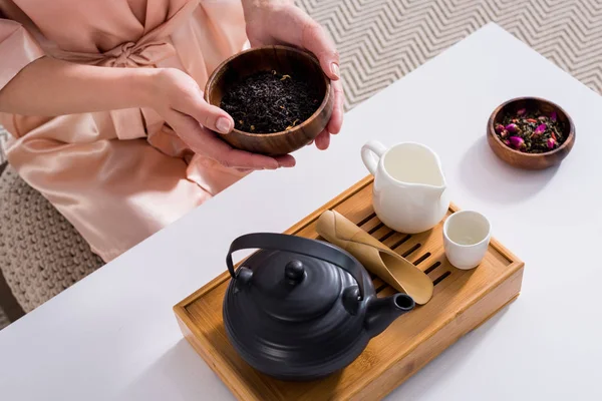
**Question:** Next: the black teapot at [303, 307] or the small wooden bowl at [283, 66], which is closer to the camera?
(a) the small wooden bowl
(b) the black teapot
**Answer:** b

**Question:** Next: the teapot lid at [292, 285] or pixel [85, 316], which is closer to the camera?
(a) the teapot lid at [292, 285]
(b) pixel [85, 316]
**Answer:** a

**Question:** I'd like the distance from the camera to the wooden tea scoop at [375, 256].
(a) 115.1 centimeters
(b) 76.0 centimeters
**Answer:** a

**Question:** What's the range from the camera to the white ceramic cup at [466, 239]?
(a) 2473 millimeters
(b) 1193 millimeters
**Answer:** b

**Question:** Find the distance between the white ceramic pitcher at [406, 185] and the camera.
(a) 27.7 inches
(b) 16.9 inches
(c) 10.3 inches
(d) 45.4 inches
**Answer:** d

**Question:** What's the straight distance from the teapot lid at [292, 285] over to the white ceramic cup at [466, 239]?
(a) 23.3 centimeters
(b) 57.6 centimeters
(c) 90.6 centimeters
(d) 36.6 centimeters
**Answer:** a

